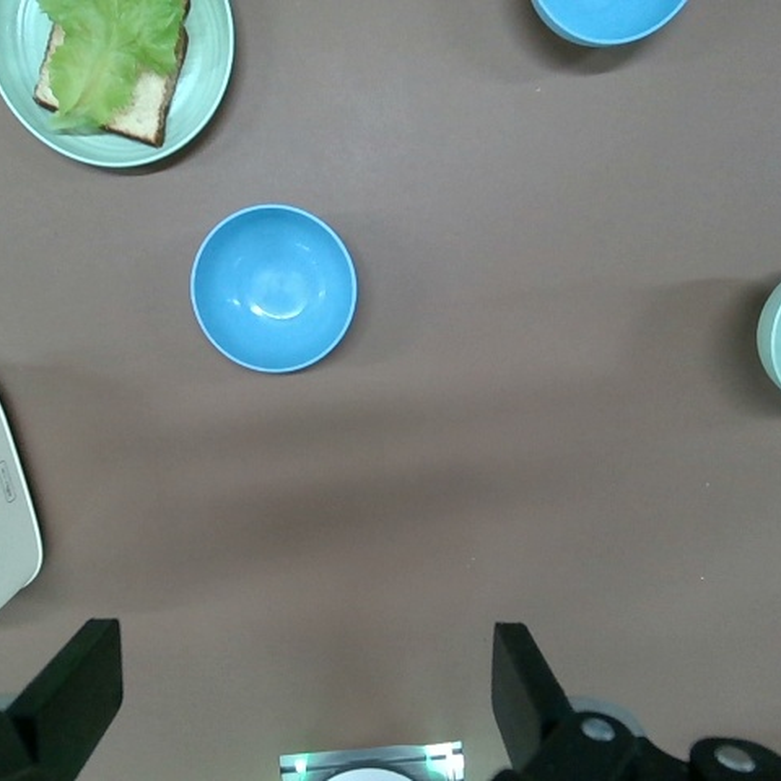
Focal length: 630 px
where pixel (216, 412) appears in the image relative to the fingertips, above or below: above
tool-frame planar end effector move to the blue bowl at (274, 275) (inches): left 2.2, then up 5.3
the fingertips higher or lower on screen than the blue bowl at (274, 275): lower
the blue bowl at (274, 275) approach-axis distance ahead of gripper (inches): 15.6
